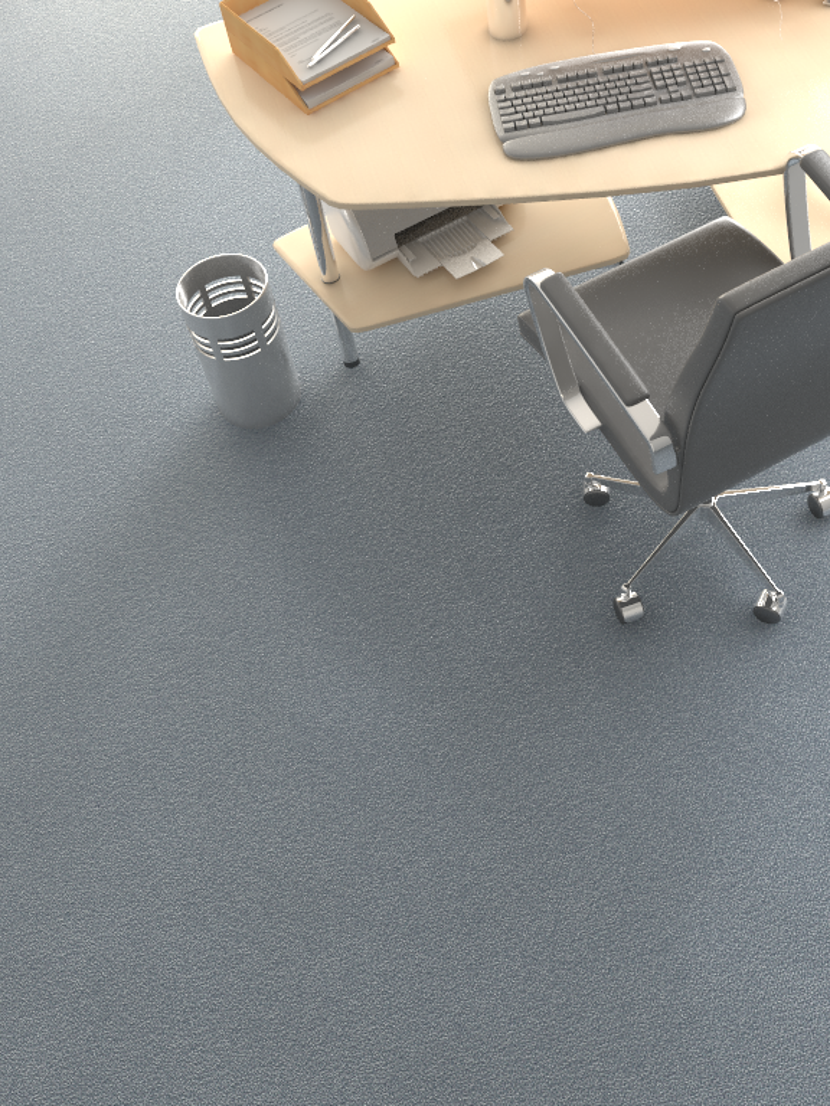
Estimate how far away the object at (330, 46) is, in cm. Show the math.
Endpoints: (307, 63), (356, 22)
Real span ≈ 12.8 cm
Apparent span = √((356 − 307)² + (63 − 22)²) = 64 px
Focal length ≈ 1280 px
Depth = focal length × real span ÷ apparent span = 1280 × 12.8 ÷ 64 = 256.0 cm
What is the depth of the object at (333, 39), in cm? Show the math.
Endpoints: (308, 66), (355, 19)
Real span ≈ 13.3 cm
Apparent span = √((355 − 308)² + (66 − 19)²) = 66 px
Depth = focal length × real span ÷ apparent span = 1280 × 13.3 ÷ 66 = 257.9 cm
